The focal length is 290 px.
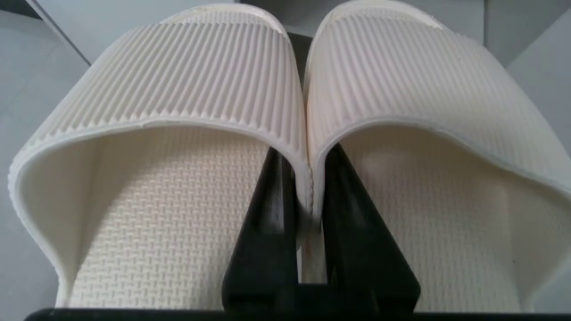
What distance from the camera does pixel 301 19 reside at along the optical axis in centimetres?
39.0

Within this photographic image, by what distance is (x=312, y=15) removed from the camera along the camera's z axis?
38.8cm
